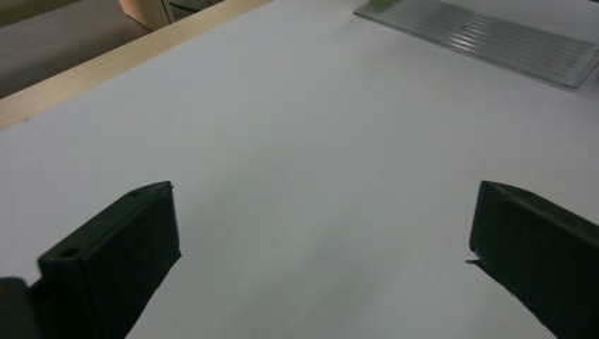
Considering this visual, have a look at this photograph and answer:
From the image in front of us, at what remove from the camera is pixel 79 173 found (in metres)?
0.24

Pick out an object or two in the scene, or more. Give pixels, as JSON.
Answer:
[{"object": "clear tray", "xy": [493, 38]}]

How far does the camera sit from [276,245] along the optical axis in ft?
0.65

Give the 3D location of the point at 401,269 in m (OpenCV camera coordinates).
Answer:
(0.063, 0.061, 0.188)

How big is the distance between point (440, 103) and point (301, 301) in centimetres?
21.4

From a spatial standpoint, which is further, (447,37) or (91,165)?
(447,37)

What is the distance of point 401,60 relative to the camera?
325 mm

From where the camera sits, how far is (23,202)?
0.22 meters

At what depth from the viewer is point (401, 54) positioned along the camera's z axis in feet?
1.09

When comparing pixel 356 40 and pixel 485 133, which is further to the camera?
pixel 356 40

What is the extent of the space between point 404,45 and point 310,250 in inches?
10.39

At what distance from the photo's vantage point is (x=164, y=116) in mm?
280

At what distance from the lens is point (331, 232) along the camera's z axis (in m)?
0.20

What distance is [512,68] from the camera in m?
0.31

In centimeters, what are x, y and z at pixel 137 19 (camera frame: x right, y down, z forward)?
(-91.9, -85.6, 172.7)

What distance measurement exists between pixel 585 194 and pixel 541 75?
0.14m

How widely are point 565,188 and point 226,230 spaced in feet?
0.80

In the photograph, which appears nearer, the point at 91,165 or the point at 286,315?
the point at 286,315
